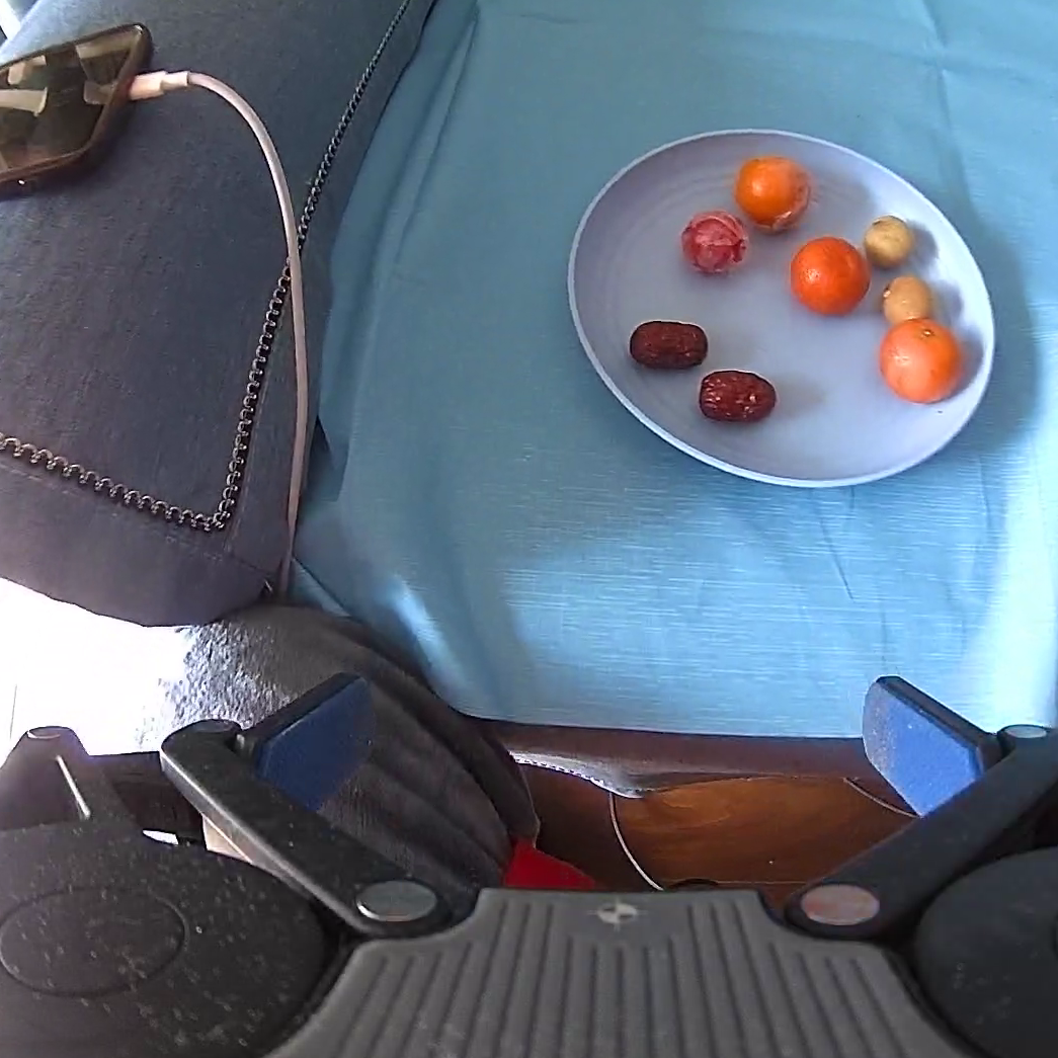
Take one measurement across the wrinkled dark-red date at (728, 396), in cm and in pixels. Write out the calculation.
Physical size ≈ 3.3 cm
Edge pixels: (700, 396), (776, 396)
Size in pixels = 776 − 700 = 76 px
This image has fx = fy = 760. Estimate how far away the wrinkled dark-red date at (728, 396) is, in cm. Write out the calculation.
Depth = focal length × physical size / size in pixels = 760 × 3.3 / 76 = 33.0 cm
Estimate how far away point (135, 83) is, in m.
0.200
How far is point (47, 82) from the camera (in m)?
0.194
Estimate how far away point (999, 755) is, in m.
0.093
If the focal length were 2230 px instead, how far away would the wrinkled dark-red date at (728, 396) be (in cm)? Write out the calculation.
Depth = focal length × physical size / size in pixels = 2230 × 3.3 / 76 = 96.8 cm
